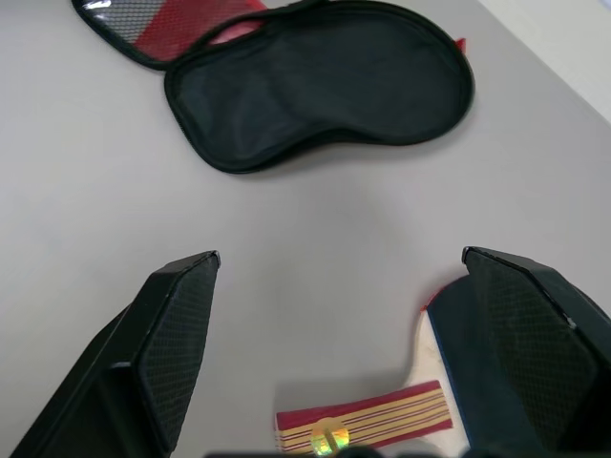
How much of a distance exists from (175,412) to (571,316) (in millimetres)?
75

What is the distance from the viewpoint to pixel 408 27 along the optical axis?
0.37 meters

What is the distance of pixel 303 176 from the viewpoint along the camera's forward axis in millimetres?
280

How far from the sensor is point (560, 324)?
0.216ft

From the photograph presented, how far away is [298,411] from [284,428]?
10 millimetres

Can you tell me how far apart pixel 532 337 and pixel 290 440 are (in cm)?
14.5

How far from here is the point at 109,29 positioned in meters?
0.30

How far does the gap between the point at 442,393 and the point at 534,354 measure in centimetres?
16.1

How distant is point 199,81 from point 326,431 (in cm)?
25.3

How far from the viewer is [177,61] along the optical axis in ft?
0.95

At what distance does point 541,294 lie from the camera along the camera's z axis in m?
0.07

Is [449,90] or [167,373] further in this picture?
[449,90]

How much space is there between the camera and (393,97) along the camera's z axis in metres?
0.32

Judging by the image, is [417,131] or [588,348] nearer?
[588,348]

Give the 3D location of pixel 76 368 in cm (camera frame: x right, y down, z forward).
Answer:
(-3.6, 2.3, 6.0)

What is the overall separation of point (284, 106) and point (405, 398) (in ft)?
0.72

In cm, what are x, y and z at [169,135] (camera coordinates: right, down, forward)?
(-9.6, -6.8, 27.5)

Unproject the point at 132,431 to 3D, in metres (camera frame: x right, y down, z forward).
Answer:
(-0.029, 0.035, 0.064)

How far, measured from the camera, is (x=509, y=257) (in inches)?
3.55

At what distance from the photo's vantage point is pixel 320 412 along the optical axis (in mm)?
191
